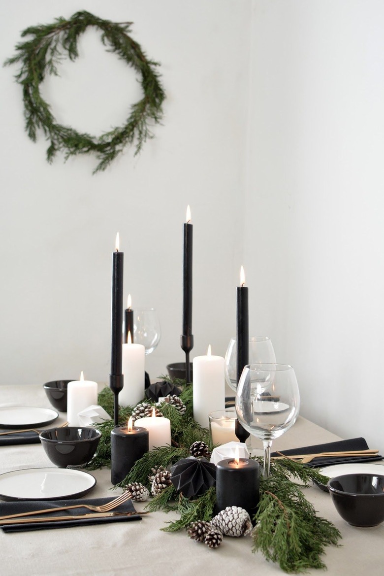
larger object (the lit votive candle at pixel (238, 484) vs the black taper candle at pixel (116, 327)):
The black taper candle.
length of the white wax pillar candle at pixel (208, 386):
0.17 m.
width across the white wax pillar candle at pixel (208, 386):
0.06 m.
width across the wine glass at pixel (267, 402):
0.10 m.
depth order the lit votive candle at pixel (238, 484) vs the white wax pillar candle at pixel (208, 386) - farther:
The white wax pillar candle.
